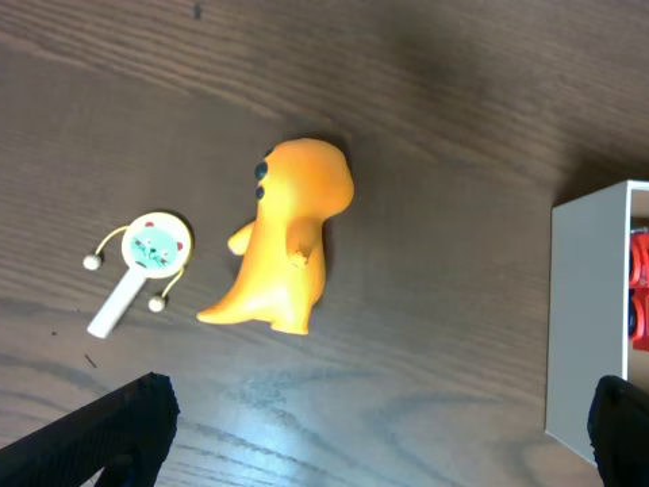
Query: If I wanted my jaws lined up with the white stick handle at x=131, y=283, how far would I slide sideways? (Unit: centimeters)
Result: 18.5 left
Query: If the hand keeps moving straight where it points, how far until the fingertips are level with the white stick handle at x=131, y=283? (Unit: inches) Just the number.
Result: 8.3
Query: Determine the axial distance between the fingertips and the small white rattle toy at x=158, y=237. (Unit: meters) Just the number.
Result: 0.232
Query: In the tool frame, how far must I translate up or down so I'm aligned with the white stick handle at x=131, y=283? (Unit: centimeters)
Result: 9.9 down
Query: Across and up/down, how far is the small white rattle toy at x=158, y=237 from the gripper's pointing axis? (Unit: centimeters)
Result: 16.7 left; 7.1 down
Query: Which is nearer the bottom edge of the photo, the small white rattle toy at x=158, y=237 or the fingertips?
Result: the fingertips
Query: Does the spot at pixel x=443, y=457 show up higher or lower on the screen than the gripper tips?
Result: lower
